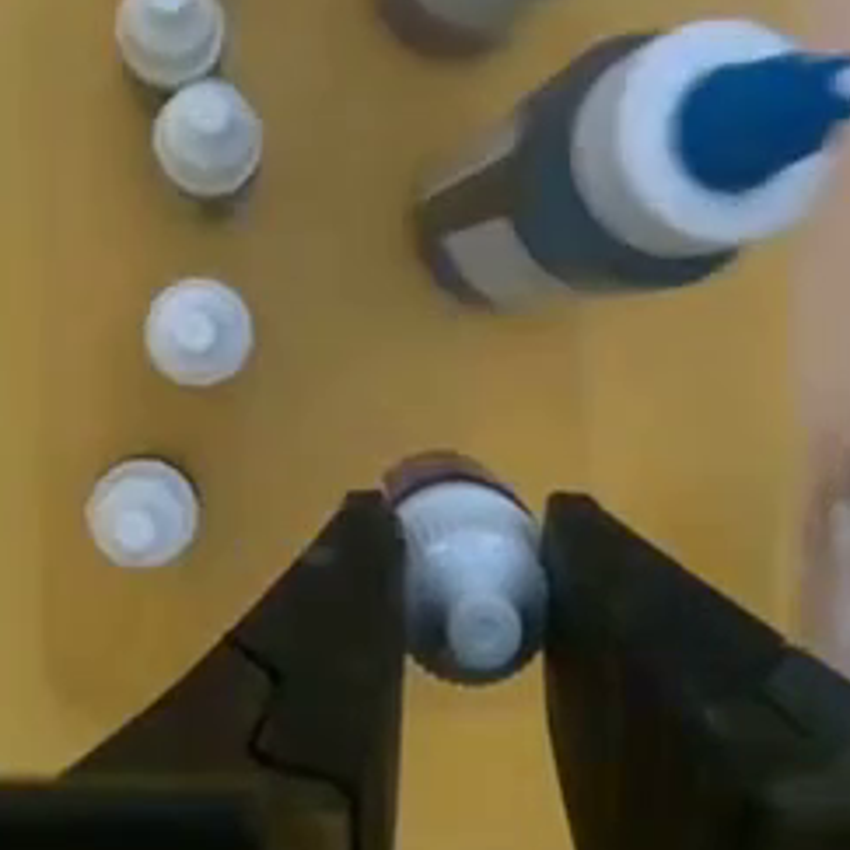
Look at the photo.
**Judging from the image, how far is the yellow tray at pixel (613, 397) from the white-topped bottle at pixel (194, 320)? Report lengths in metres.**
approximately 0.099 m

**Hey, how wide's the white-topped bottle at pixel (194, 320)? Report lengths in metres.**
approximately 0.018 m

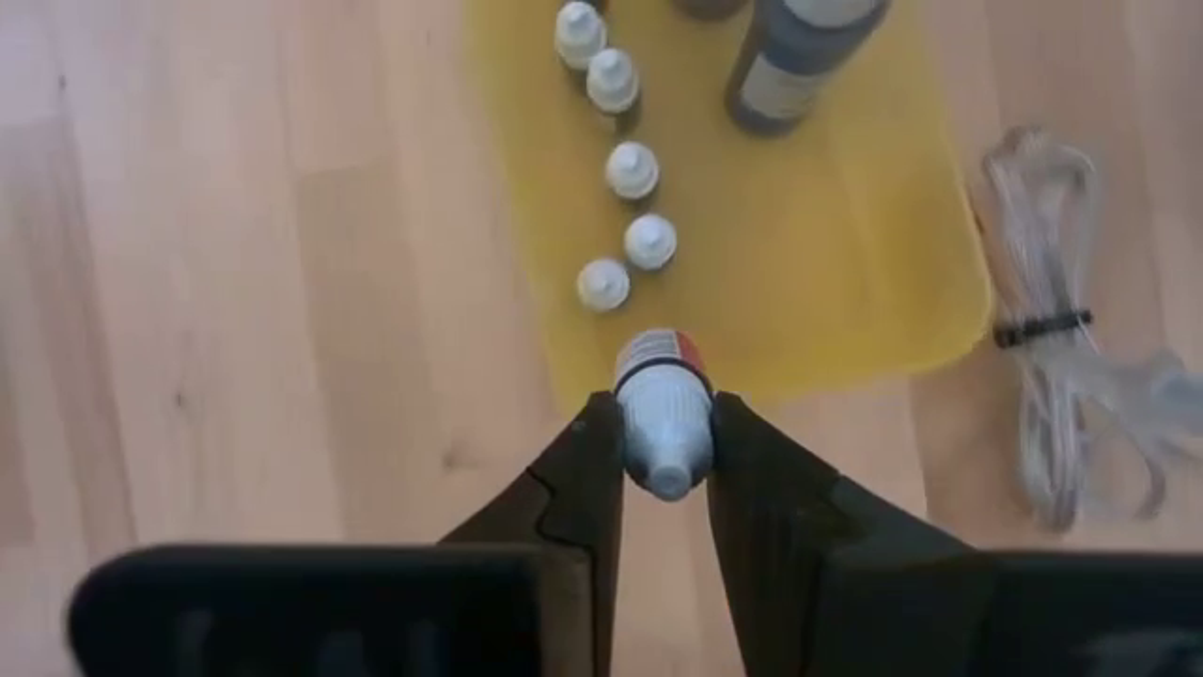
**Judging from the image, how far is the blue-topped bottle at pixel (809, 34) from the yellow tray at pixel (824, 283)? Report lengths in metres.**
approximately 0.110 m

